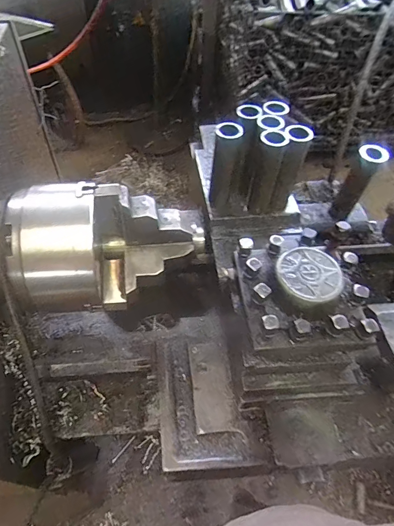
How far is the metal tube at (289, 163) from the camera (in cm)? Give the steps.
Edge pixels: (299, 124), (281, 211)
True size ≈ 16.9 cm
Apparent size = √((299 − 281)² + (211 − 124)²) = 89 px
Focal length ≈ 360 px
Depth = focal length × true size / apparent size = 360 × 16.9 / 89 = 68.4 cm
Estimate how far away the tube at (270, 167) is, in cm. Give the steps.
Edge pixels: (277, 130), (252, 214)
True size ≈ 16.3 cm
Apparent size = √((277 − 252)² + (214 − 130)²) = 88 px
Depth = focal length × true size / apparent size = 360 × 16.3 / 88 = 66.7 cm
